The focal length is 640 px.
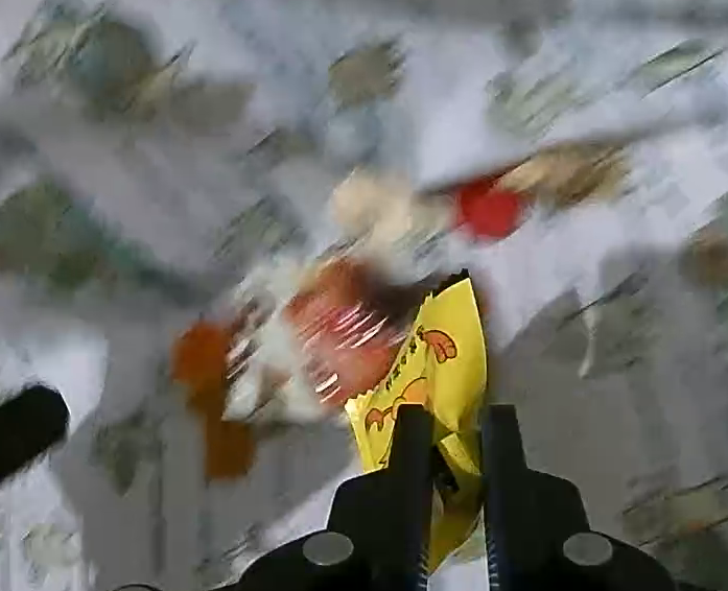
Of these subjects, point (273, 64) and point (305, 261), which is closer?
point (273, 64)

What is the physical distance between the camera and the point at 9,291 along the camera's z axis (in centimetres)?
27.4

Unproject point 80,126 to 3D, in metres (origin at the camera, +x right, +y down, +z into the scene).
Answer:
(-0.100, -0.056, 0.203)

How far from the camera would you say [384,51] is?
0.771ft

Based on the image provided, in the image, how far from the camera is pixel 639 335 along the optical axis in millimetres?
227

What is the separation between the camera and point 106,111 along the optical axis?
7.84 inches

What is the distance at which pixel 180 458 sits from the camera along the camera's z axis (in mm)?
293

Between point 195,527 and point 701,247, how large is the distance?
249 millimetres

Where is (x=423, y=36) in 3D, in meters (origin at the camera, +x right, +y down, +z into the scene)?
(0.022, -0.103, 0.239)

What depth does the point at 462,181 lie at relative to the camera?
0.252 meters

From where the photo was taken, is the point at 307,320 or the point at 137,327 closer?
the point at 307,320

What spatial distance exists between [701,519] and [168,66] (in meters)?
0.234

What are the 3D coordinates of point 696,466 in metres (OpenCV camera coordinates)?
(0.115, 0.062, 0.199)

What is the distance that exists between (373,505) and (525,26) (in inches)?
8.63

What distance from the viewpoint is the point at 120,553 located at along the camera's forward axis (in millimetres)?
285

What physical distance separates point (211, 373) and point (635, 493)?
194 mm

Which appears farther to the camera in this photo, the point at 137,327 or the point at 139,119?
the point at 137,327

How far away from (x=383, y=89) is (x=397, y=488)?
17.6 centimetres

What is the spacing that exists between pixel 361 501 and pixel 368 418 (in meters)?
0.076

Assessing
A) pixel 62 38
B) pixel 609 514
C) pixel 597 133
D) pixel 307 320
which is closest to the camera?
pixel 62 38

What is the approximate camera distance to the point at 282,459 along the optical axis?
0.885 ft

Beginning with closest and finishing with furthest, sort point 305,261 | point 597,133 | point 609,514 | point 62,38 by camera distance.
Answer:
point 62,38 < point 609,514 < point 597,133 < point 305,261

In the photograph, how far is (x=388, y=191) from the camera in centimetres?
27.7
